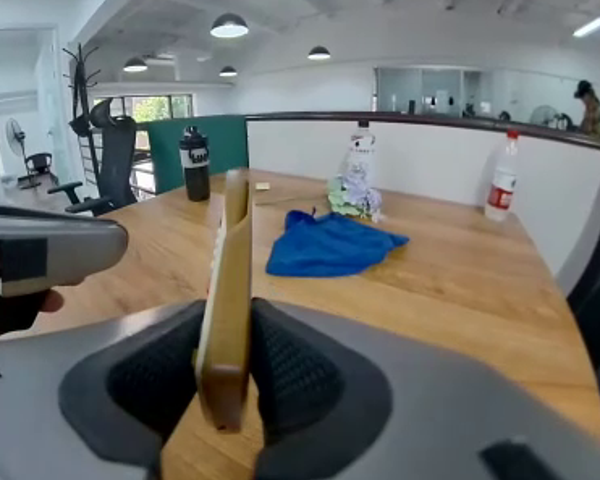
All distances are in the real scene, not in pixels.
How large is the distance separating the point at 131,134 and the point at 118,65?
4752 millimetres

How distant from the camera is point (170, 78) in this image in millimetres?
4287

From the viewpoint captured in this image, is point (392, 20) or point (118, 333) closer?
point (118, 333)

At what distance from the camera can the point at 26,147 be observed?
7.444 feet

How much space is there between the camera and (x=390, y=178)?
76.4 cm

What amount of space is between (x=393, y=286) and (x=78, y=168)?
3.664m

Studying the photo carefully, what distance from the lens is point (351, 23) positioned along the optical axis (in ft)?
13.294

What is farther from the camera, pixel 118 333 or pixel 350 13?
pixel 350 13

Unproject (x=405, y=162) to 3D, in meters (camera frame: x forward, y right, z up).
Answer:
(0.722, 0.326, 0.220)

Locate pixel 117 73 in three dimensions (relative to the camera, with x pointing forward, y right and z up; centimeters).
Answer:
(333.1, -368.7, 341.5)

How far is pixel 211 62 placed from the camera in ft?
15.595

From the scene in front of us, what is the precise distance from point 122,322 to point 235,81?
7236 millimetres

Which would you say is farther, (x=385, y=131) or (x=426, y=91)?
(x=426, y=91)

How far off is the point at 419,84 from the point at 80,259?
6123 mm

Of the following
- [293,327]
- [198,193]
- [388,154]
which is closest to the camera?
[293,327]

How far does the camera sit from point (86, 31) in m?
1.284

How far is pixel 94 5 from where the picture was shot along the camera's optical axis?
1012 millimetres

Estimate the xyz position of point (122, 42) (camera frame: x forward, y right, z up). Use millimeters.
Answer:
(3095, -3548, 4088)

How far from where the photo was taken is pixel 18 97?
1.786m

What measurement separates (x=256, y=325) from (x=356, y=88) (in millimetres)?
5912

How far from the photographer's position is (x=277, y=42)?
471.2 centimetres

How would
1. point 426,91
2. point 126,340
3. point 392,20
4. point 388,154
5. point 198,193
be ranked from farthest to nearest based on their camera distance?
point 426,91 > point 392,20 > point 388,154 > point 198,193 > point 126,340

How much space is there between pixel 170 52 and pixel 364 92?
4.552 metres
